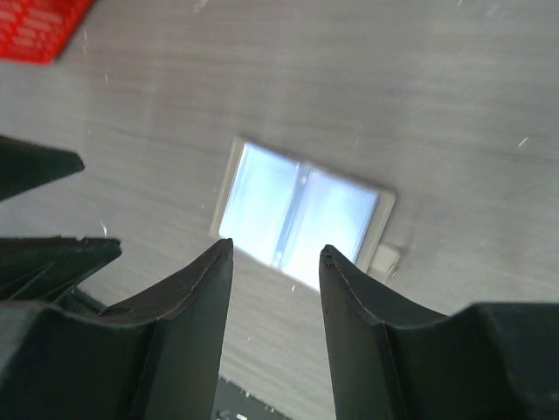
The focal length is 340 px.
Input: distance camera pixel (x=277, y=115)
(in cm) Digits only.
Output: 30.7
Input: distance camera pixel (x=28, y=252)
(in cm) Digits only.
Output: 16.8
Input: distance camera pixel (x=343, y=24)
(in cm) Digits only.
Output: 27.3
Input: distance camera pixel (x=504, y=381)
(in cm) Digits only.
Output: 3.2
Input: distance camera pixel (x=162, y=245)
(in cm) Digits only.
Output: 38.9
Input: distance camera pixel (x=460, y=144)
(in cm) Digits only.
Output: 24.2
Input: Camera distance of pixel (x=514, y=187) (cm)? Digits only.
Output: 22.9
